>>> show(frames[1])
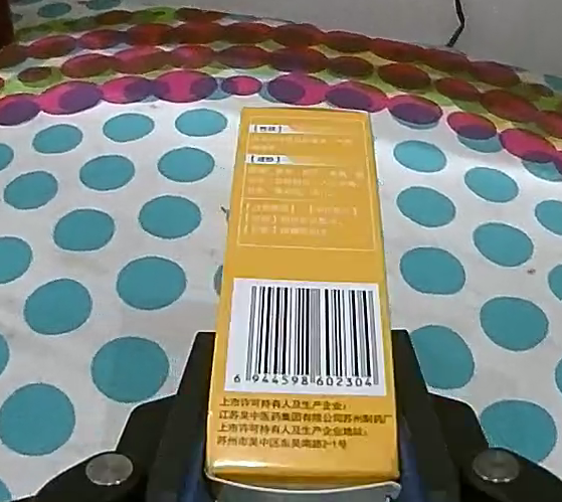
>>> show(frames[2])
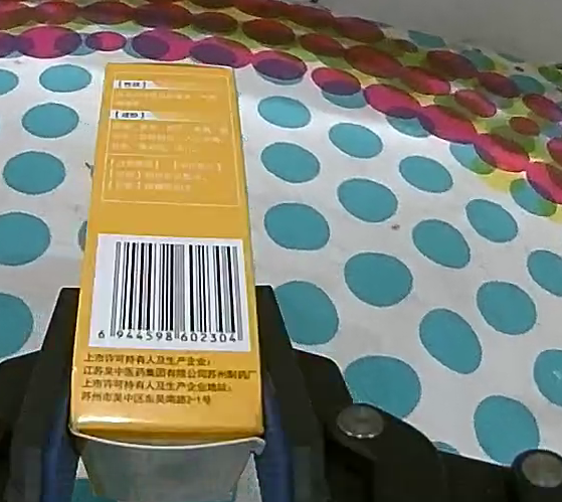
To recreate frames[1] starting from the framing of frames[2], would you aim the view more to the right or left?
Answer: Left
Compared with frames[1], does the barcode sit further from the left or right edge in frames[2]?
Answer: Right
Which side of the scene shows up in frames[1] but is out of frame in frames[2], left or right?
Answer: Left
